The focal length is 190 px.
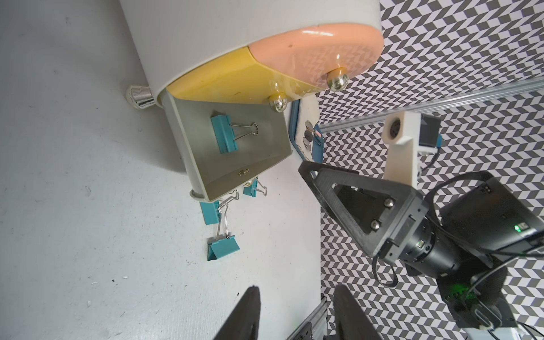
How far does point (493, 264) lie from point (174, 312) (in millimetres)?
374

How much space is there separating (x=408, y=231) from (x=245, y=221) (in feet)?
0.94

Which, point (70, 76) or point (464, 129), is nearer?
point (70, 76)

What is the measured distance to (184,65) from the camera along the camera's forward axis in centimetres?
13.5

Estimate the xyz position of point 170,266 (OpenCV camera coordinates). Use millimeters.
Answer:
(-147, 105, 244)

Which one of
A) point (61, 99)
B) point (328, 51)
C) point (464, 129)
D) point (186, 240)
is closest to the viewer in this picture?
point (328, 51)

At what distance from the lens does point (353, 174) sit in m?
0.17

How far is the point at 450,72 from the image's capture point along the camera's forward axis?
621 millimetres

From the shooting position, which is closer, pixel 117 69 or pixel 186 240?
pixel 117 69

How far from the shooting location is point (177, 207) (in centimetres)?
25.8

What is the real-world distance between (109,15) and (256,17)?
206mm

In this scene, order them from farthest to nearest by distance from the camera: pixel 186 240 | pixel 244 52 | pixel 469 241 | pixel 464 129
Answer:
1. pixel 464 129
2. pixel 186 240
3. pixel 469 241
4. pixel 244 52

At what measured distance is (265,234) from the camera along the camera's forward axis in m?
0.45

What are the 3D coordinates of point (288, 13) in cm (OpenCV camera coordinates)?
(0.2, -9.2, 11.3)

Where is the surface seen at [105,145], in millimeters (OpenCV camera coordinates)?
(-182, -32, 192)

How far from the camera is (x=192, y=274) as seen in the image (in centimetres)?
27.2

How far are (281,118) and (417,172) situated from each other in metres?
0.23

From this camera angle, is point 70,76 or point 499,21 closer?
point 70,76

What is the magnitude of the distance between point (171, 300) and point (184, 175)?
151 mm

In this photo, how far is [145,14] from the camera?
0.465ft

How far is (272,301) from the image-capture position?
1.492 feet

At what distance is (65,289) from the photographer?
0.16m

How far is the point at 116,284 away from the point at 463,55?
2.960 feet
